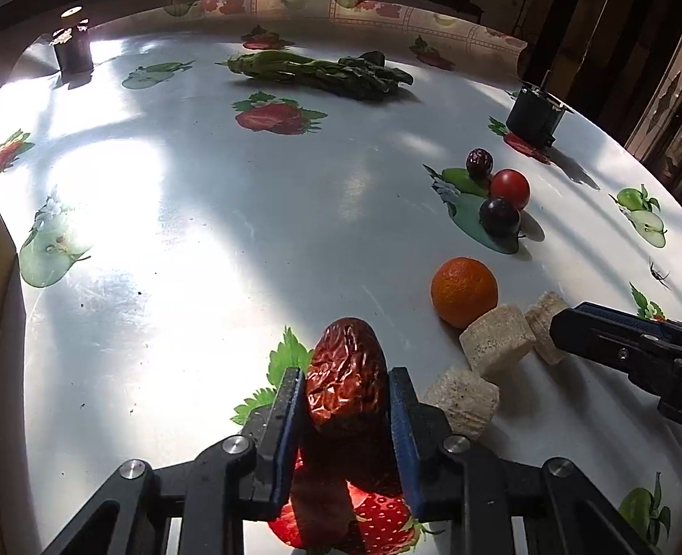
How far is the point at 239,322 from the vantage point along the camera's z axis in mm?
139

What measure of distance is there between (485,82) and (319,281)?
1.657ft

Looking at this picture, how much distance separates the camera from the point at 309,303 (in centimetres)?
15.1

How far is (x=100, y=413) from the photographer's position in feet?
0.34

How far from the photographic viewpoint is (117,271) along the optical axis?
0.14 m

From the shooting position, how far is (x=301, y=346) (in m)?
0.14

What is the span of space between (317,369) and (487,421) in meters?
0.06

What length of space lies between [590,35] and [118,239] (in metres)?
1.42

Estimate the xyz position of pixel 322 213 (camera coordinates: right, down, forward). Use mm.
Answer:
(-10, -35, 189)

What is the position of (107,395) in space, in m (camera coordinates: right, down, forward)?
(-0.090, 0.045, 0.107)

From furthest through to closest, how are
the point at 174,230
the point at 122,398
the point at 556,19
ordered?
the point at 556,19
the point at 174,230
the point at 122,398

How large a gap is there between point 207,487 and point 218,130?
0.24 meters

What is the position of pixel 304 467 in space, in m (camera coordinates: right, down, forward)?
(-0.013, 0.066, 0.108)

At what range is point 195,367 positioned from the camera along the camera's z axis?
123 mm

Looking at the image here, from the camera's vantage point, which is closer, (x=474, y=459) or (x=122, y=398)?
(x=474, y=459)

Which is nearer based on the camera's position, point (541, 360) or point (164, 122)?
point (541, 360)

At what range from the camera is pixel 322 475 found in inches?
4.22

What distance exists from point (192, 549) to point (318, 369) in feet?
0.24

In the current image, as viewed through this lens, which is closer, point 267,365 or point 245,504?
point 245,504

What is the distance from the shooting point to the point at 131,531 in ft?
0.15

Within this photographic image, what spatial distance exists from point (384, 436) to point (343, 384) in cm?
2.8

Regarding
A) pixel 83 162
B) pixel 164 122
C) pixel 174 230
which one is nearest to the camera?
pixel 174 230

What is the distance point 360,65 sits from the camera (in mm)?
311
